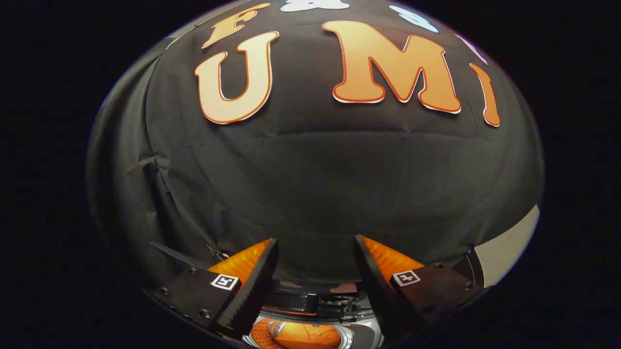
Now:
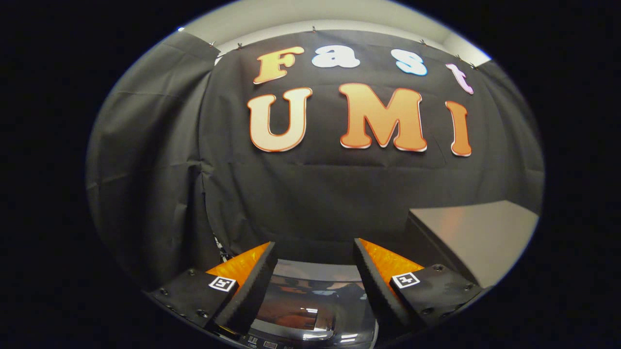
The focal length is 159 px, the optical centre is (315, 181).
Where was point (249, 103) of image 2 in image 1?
[197, 70]
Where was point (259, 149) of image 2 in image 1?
[214, 123]
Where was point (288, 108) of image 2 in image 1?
[245, 61]
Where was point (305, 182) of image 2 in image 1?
[285, 161]
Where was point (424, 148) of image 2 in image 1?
[458, 110]
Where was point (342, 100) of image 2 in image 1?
[329, 38]
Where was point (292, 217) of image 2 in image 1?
[277, 208]
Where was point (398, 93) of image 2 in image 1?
[413, 39]
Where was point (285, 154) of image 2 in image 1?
[249, 123]
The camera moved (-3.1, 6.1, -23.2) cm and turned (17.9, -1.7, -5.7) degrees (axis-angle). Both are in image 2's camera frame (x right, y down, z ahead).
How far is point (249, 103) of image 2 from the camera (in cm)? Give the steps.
In image 1: (197, 70)
Lens distortion: too large to triangulate
Estimated depth ≈ 65.0 cm
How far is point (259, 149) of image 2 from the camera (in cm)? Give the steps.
In image 1: (214, 123)
Lens distortion: too large to triangulate
Estimated depth ≈ 69.0 cm
